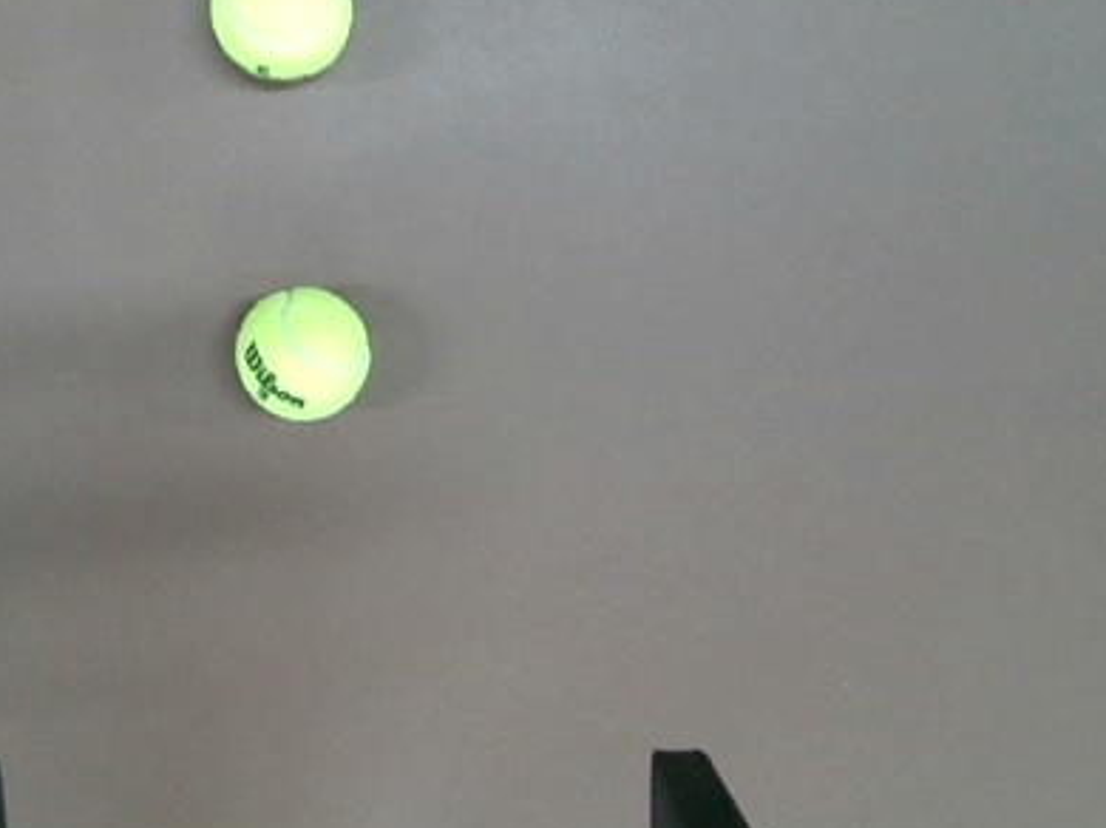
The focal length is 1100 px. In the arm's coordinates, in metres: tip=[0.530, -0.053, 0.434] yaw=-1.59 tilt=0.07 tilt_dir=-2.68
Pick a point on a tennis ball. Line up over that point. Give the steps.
Tennis ball: pixel (302, 341)
Going straight down, the gripper lands at: (344, 355)
Gap right in the image ≈ -0.021 m
Gap up in the image ≈ 0.008 m
Image right, in the arm's axes = (cos(yaw), sin(yaw)) = (cos(-1.59), sin(-1.59)) = (-0.019, -1.000)
Image up, in the arm's axes = (-sin(yaw), cos(yaw)) = (1.000, -0.019)
Move = gap right * image right + gap up * image up = -0.021 * (-0.019, -1.000) + 0.008 * (1.000, -0.019) = (0.008, 0.021) m
New position = tip + move = (0.530, -0.053) + (0.008, 0.021) = (0.538, -0.032) m
Length of the move = sqrt(0.008^2 + 0.021^2) = 0.022 m
Already lined up (within 0.02 m)? 0.022 >= 0.02, so no
